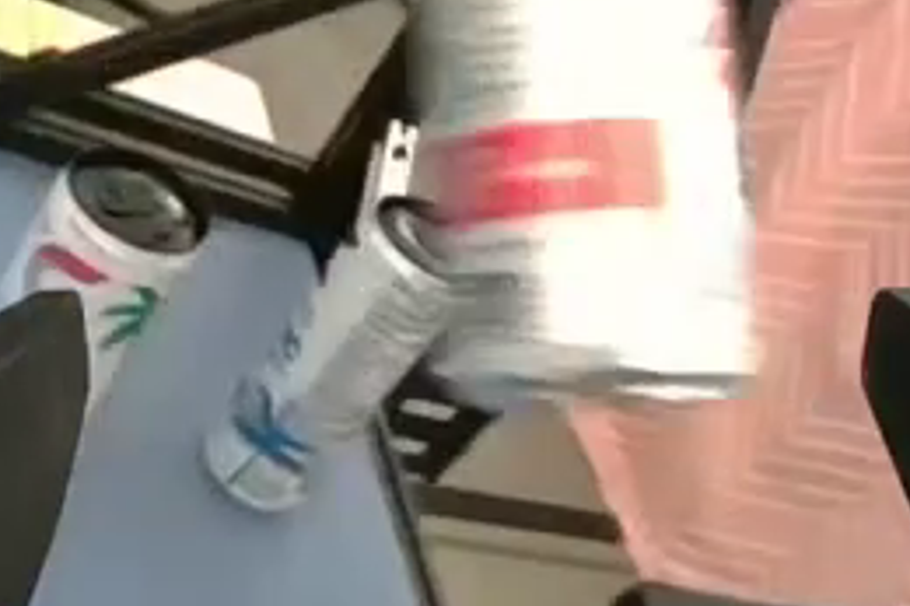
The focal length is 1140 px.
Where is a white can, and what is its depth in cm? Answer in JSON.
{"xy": [120, 232], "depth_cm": 39.6}
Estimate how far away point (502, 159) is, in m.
0.19
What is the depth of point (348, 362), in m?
0.51
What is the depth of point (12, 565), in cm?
9.0
